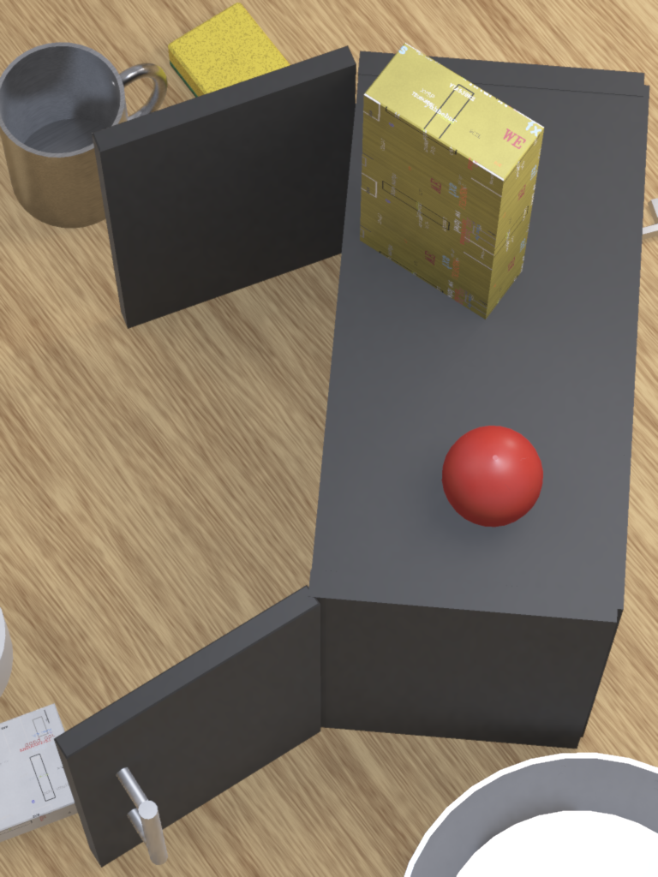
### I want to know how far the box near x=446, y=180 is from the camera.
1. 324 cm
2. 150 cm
2

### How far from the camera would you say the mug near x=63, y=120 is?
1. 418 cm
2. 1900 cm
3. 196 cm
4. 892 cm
3

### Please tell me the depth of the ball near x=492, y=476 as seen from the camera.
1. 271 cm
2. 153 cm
2

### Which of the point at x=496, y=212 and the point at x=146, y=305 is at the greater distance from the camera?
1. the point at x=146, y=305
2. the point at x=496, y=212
1

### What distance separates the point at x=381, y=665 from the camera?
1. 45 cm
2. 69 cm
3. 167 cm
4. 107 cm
3

